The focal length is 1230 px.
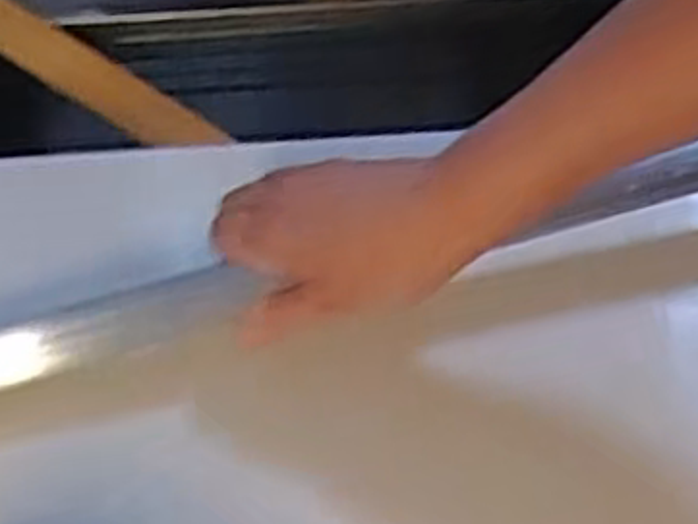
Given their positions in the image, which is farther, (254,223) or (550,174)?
(254,223)

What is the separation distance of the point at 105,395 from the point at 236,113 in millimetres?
408

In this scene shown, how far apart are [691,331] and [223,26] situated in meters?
0.43

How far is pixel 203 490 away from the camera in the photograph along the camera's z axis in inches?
22.71

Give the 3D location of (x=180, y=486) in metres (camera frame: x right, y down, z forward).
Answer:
(-0.079, 0.105, 0.578)

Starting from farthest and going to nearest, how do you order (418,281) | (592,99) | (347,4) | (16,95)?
(16,95)
(347,4)
(418,281)
(592,99)

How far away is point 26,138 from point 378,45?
1.202ft

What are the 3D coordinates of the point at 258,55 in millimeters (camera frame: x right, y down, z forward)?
(-67, -153, 904)

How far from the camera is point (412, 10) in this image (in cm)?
87.8

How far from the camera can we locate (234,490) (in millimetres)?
577

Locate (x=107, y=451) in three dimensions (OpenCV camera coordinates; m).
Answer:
(-0.115, 0.090, 0.584)

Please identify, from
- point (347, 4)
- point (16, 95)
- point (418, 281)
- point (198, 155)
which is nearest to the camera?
point (418, 281)

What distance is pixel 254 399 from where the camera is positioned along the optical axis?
593 mm

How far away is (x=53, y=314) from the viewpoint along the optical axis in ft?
1.93

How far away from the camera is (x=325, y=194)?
56.2cm

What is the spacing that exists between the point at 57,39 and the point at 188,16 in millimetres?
95

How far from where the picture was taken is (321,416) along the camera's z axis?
1.946 feet

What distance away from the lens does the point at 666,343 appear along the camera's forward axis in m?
0.61

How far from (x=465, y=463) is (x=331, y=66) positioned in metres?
0.41

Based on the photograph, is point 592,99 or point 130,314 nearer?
point 592,99

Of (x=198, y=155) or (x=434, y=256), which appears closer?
(x=434, y=256)

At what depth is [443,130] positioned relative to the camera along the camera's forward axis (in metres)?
0.68

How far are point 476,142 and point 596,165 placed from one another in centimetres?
5.5
